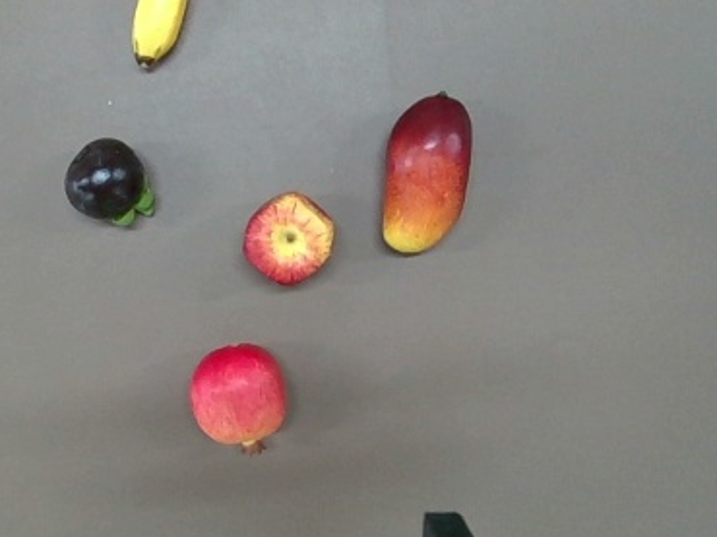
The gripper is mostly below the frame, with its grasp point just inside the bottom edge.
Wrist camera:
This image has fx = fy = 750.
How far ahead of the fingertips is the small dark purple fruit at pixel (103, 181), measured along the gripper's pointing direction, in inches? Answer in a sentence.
The approach-axis offset between the TCP and the small dark purple fruit at pixel (103, 181) is 16.0 in.
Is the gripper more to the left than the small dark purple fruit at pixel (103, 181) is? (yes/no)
no
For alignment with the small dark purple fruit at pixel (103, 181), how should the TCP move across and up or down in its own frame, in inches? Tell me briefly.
Shift 4.1 in left and 3.0 in up.
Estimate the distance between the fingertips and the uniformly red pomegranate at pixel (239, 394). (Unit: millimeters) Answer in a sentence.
Measured from the fingertips, the uniformly red pomegranate at pixel (239, 394) is 404 mm away.
